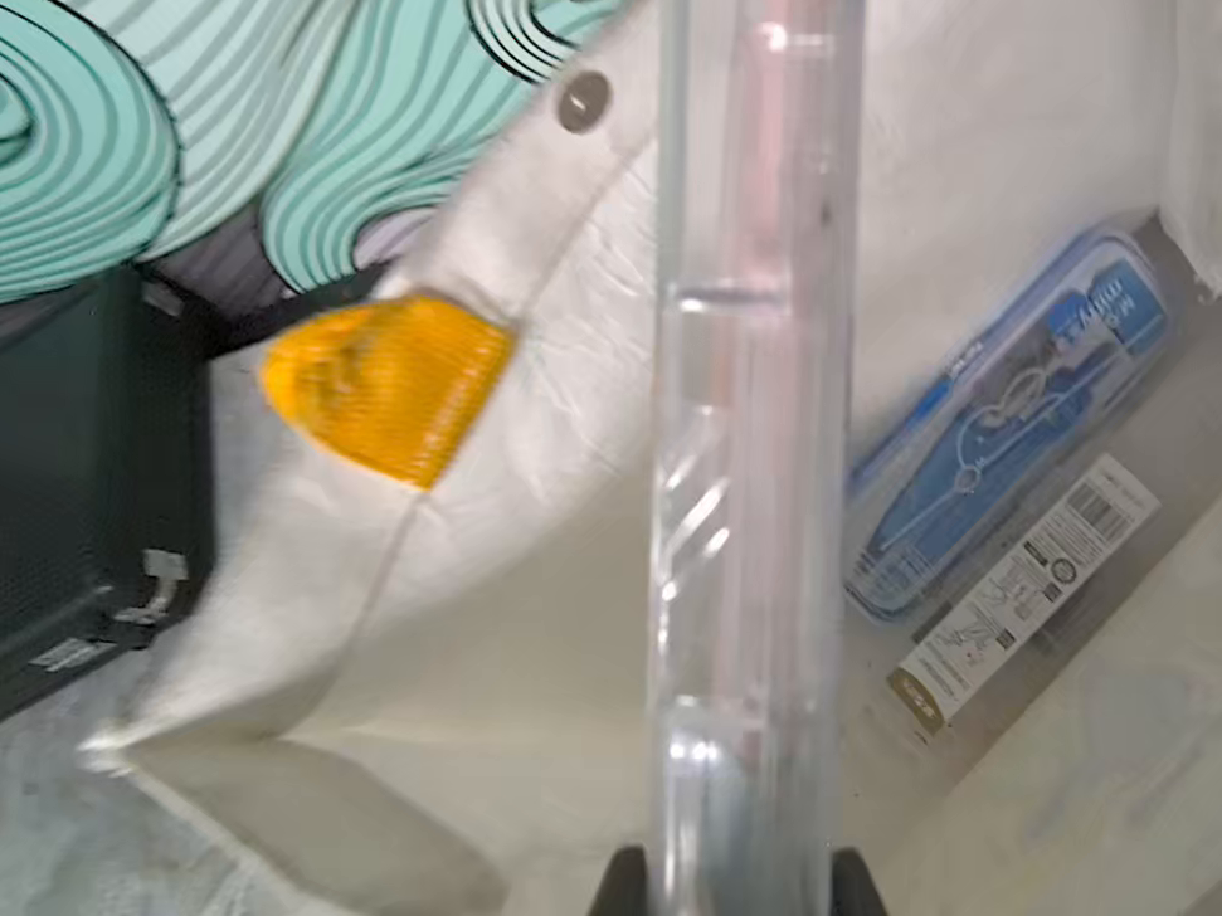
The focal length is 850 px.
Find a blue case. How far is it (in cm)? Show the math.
Pixel: (1025, 396)
Edges: (945, 373), (1046, 474)
Size in pixels = √((1046 - 945)² + (474 - 373)²) = 143 px
Actual size ≈ 5.0 cm
Distance from the camera = focal length · actual size / size in pixels = 850 · 5.0 / 143 = 29.7 cm
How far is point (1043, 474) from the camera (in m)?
0.31
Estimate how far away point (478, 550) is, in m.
0.20
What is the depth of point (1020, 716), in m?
0.29
